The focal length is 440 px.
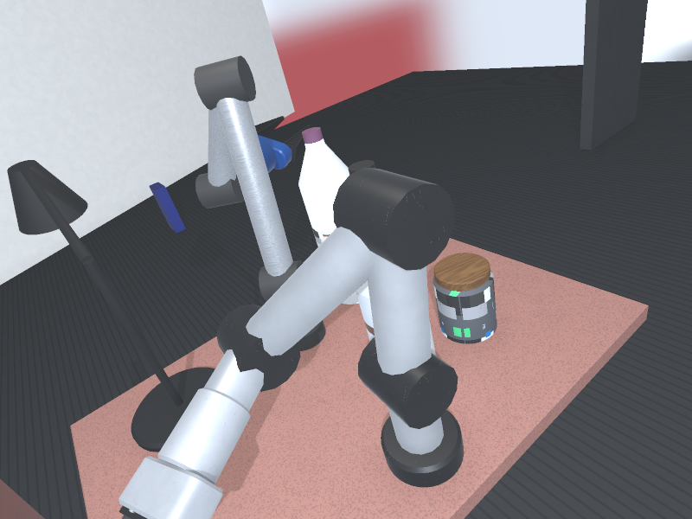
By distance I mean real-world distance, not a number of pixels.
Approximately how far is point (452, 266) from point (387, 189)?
0.318 meters

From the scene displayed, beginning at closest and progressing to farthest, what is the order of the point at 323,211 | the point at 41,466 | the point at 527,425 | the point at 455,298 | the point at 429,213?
the point at 429,213
the point at 527,425
the point at 455,298
the point at 323,211
the point at 41,466

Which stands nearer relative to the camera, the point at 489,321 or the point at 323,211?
the point at 489,321

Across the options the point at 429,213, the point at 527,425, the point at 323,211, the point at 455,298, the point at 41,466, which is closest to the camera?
the point at 429,213

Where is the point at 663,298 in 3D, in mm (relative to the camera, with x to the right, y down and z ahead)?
(1160, 144, 1588)

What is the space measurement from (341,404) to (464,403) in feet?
0.547

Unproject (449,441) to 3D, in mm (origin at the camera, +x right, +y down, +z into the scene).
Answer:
(115, 203, 484)

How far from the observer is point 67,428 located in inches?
69.39

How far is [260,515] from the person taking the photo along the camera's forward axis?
50.2cm

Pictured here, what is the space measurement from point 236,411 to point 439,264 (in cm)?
34.9

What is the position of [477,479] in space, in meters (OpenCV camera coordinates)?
(0.144, 0.241, 0.477)

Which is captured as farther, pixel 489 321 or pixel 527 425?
pixel 489 321

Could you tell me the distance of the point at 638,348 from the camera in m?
1.436

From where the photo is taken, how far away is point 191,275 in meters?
2.628

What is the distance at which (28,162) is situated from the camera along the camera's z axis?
2.181 ft

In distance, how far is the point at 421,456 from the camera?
47.7 cm

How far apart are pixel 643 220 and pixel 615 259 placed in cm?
35.8

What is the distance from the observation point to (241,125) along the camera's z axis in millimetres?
587

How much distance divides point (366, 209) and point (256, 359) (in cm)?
21.5

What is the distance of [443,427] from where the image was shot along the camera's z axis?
1.642 feet

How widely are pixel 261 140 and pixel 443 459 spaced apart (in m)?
0.587

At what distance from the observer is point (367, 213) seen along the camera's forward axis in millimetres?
342

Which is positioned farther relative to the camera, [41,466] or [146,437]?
[41,466]
